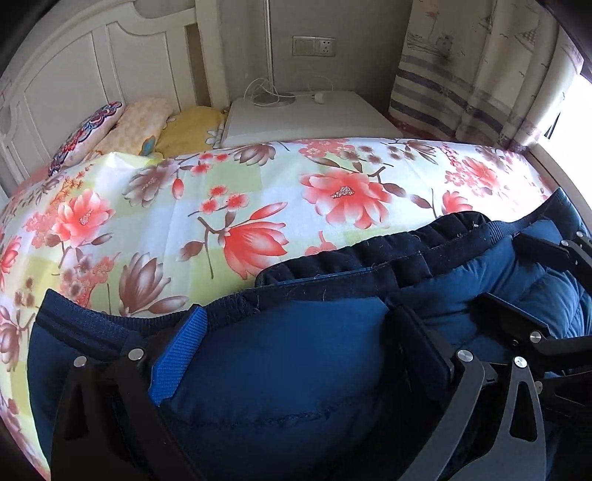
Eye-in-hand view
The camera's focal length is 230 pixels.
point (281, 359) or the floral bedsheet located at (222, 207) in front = point (281, 359)
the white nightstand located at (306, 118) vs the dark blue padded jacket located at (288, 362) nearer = the dark blue padded jacket
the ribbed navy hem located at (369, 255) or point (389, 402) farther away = the ribbed navy hem located at (369, 255)
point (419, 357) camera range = 7.6 centimeters
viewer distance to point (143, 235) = 16.8 centimeters
